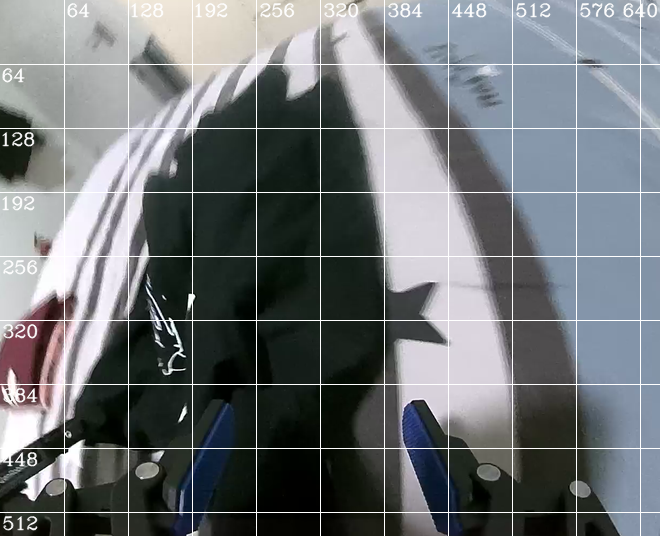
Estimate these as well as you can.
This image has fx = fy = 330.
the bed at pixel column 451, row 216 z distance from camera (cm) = 24.2
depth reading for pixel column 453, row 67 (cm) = 35.7
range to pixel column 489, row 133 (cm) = 27.3
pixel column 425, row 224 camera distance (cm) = 24.5
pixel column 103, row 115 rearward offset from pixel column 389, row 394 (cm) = 169.0
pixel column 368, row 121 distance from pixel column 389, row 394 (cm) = 28.0
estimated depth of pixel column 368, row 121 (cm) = 34.0
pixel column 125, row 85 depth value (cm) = 173.1
